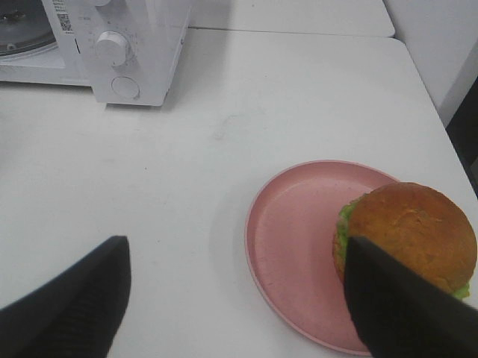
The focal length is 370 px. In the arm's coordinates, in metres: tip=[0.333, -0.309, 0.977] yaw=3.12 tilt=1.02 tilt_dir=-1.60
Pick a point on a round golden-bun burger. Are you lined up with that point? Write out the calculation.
Round golden-bun burger: pixel (410, 237)
Going straight down, the gripper lands: below the picture
Gap right in the picture ≈ 0.130 m
Gap up in the picture ≈ 0.075 m
Picture right, in the arm's axes = (cos(yaw), sin(yaw)) = (cos(3.12), sin(3.12)) = (-1.000, 0.022)
Picture up, in the arm's axes = (-sin(yaw), cos(yaw)) = (-0.022, -1.000)
Move = gap right × picture right + gap up × picture up = 0.130 × (-1.000, 0.022) + 0.075 × (-0.022, -1.000) = (-0.132, -0.072) m
Goal = tip + move = (0.333, -0.309) + (-0.132, -0.072) = (0.201, -0.381) m
Distance to move = √((-0.132)² + (-0.072)²) = 0.150 m
Lined up (within 0.02 m)? 0.150 ≥ 0.02, so no
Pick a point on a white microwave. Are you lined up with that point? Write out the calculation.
White microwave: pixel (135, 45)
Going straight down, the gripper lands: below the picture
Gap right in the picture ≈ -0.116 m
Gap up in the picture ≈ 0.343 m
Picture right, in the arm's axes = (cos(yaw), sin(yaw)) = (cos(3.12), sin(3.12)) = (-1.000, 0.022)
Picture up, in the arm's axes = (-sin(yaw), cos(yaw)) = (-0.022, -1.000)
Move = gap right × picture right + gap up × picture up = -0.116 × (-1.000, 0.022) + 0.343 × (-0.022, -1.000) = (0.108, -0.346) m
Goal = tip + move = (0.333, -0.309) + (0.108, -0.346) = (0.441, -0.655) m
Distance to move = √(0.108² + (-0.346)²) = 0.362 m
Lined up (within 0.02 m)? 0.362 ≥ 0.02, so no
